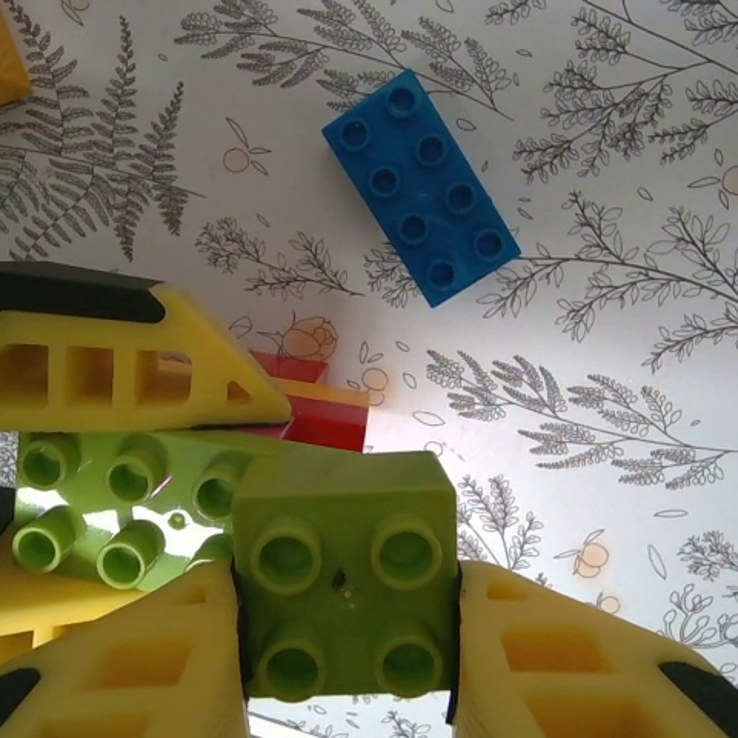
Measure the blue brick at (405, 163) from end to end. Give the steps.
Real size: about 6.2 cm
Edge pixels: (365, 100), (478, 279)
Size in pixels = sqrt((478 - 365)^2 + (279 - 100)^2) = 212 px
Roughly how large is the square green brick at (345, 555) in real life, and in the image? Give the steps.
Real size: about 3.5 cm
Edge pixels: (343, 452), (349, 693)
Size in pixels = sqrt((349 - 343)^2 + (693 - 452)^2) = 241 px
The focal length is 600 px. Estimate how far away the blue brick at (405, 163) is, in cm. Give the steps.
Distance = focal length * real size / size in pixels = 600 * 6.2 / 212 = 17.5 cm
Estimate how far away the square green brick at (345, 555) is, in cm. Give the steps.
Distance = focal length * real size / size in pixels = 600 * 3.5 / 241 = 8.7 cm
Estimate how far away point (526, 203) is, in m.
0.194
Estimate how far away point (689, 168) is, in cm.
18.7
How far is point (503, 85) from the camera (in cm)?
18.8
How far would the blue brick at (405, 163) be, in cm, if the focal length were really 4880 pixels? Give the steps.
Distance = focal length * real size / size in pixels = 4880 * 6.2 / 212 = 142.7 cm
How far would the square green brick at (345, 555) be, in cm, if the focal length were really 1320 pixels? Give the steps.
Distance = focal length * real size / size in pixels = 1320 * 3.5 / 241 = 19.2 cm
